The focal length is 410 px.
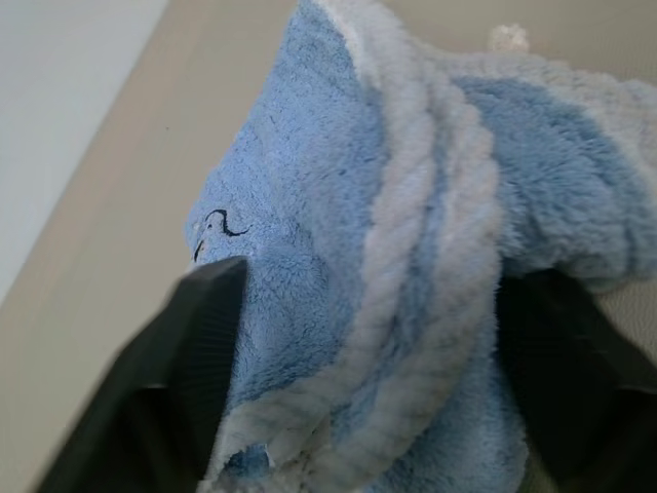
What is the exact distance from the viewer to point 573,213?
0.069 meters

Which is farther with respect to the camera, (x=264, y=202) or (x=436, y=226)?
(x=264, y=202)

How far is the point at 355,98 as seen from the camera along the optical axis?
0.089m

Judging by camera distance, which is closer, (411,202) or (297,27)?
(411,202)

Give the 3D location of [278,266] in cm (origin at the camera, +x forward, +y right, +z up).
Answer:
(10.3, -1.1, -0.5)

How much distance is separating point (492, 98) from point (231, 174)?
0.278ft

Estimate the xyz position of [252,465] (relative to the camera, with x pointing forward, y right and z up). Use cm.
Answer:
(8.2, -1.5, -4.5)

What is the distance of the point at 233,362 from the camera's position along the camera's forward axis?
81 mm

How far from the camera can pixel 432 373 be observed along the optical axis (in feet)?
0.223

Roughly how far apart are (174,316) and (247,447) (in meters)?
0.033

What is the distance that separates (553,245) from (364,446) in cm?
4.8

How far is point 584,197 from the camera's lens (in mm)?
70

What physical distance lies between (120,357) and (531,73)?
95 millimetres

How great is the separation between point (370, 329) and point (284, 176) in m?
0.054

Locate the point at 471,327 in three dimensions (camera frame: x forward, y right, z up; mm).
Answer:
(67, 24, -13)

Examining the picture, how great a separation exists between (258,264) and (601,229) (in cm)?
7.7

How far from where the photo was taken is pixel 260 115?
0.127 metres

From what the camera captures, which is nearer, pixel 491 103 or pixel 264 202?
pixel 491 103

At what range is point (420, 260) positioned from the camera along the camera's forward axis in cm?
6.9

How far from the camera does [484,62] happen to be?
8.7cm

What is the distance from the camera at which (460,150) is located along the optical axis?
0.072 meters
